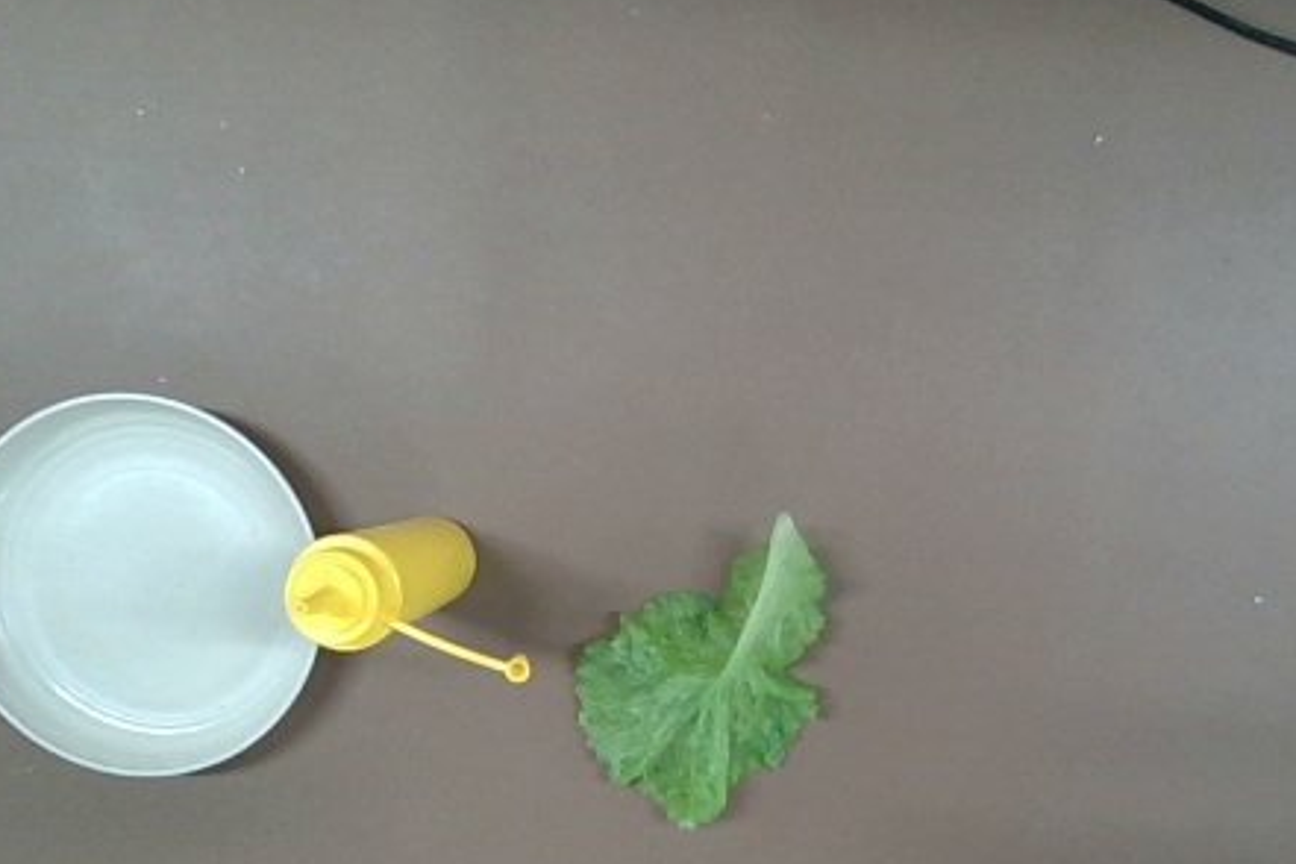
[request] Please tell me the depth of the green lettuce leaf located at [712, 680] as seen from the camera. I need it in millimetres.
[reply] 587
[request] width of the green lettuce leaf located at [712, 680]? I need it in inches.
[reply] 5.5
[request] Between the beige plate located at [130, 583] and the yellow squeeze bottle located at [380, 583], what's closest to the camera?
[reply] yellow squeeze bottle
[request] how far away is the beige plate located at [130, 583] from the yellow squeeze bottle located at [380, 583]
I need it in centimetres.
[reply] 22.8
